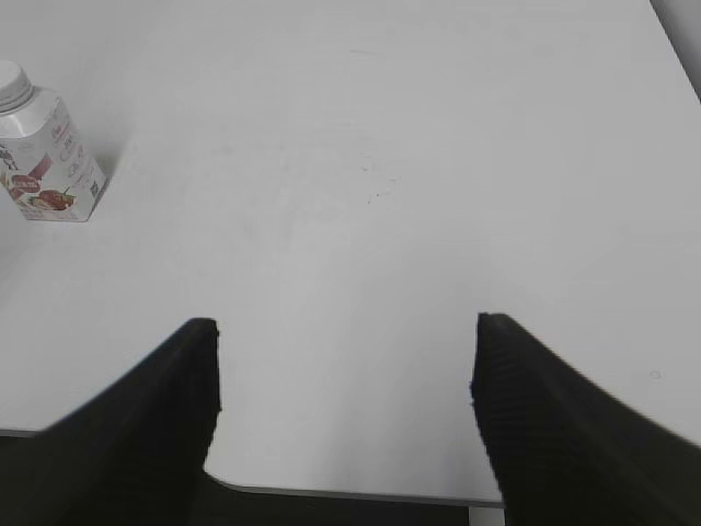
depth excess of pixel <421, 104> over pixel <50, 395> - 16.4 centimeters
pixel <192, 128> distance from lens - 50.7 centimeters
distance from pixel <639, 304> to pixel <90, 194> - 43.1 centimeters
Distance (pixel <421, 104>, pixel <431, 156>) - 6.9 centimeters
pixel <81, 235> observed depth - 43.5 centimeters
